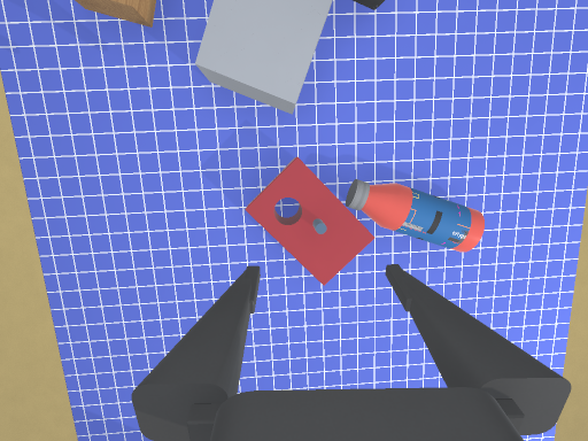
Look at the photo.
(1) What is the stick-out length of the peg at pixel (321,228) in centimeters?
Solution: 2.4
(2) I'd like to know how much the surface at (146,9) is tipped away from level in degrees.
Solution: 90
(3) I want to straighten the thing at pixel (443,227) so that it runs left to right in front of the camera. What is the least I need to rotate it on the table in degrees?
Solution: 18
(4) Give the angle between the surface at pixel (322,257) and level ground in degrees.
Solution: 0
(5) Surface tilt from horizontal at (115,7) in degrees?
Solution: 90
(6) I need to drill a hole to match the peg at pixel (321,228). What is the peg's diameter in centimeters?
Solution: 1.0
